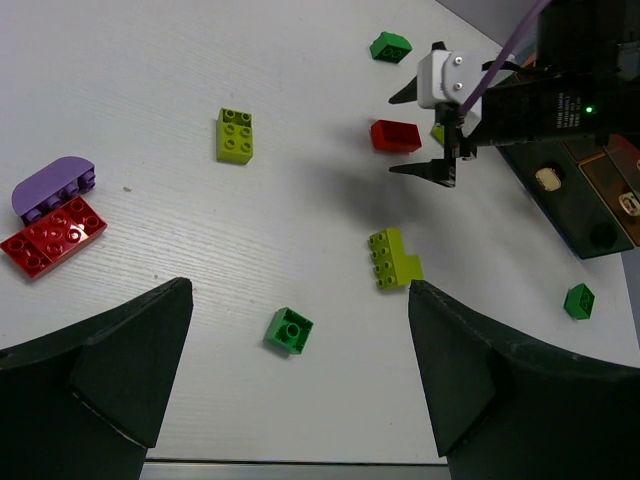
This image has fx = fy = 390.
Would a gripper nudging the purple brick at (67, 177) straight to the image's vertical midline push it left or right? right
An arrow in the image starts at the lime brick at (234, 139) and ends at the purple brick at (67, 177). Ignoring vertical movement, which way does it point, left or right? left
